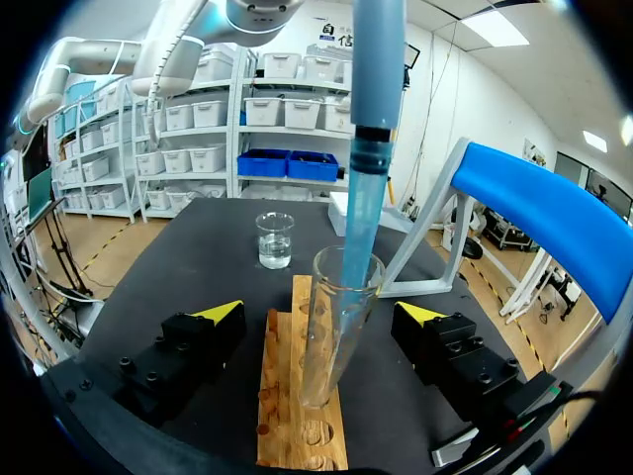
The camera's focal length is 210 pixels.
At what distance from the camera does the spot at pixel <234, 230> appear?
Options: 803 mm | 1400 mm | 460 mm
460 mm
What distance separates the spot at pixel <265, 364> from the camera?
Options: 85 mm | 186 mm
186 mm
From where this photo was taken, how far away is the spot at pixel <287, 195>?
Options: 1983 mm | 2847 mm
1983 mm
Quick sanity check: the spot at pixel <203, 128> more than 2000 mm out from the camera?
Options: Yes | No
No
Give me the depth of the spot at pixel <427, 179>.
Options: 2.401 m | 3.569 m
2.401 m
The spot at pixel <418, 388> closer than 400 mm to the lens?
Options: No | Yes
Yes
